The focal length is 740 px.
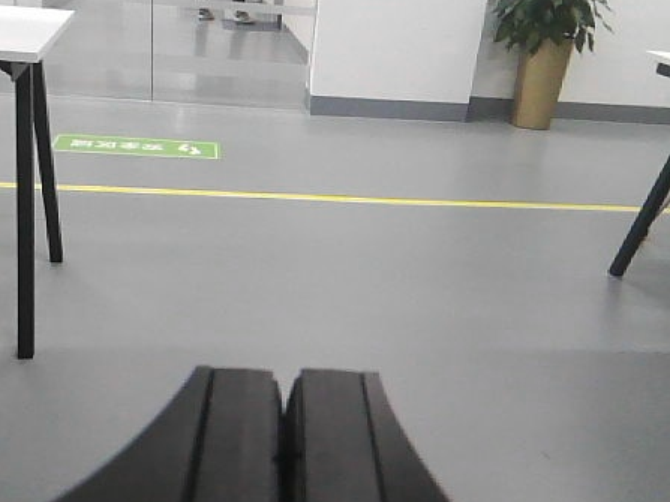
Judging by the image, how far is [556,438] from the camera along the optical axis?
1735 millimetres

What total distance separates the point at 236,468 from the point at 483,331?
6.970ft

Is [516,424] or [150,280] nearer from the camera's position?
[516,424]

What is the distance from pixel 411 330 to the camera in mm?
2121

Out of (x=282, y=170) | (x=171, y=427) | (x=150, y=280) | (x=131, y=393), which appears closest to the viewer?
(x=171, y=427)

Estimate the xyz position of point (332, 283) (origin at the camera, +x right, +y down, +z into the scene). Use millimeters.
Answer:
(-10, 103, 2334)

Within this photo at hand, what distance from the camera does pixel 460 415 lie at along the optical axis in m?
1.763

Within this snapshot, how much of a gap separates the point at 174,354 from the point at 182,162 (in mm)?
1637

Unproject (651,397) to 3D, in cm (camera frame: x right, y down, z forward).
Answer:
(78.7, 36.9, 194.6)

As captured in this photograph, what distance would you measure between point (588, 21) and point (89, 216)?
3139 millimetres

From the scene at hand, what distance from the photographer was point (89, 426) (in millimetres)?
1551

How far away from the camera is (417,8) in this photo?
435.3cm

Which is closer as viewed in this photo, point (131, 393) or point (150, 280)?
point (131, 393)

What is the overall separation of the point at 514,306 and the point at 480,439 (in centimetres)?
72.6

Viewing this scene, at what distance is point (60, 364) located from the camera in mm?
1747

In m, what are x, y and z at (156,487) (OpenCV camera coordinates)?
(-0.021, 0.028, 0.085)

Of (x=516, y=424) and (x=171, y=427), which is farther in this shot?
(x=516, y=424)

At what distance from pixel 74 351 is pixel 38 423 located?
0.295 meters

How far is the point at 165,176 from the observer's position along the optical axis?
3138mm

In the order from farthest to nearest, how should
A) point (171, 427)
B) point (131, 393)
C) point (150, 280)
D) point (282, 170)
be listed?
point (282, 170) → point (150, 280) → point (131, 393) → point (171, 427)

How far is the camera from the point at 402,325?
83.97 inches

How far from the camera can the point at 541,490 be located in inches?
61.39

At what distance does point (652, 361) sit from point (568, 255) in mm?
719
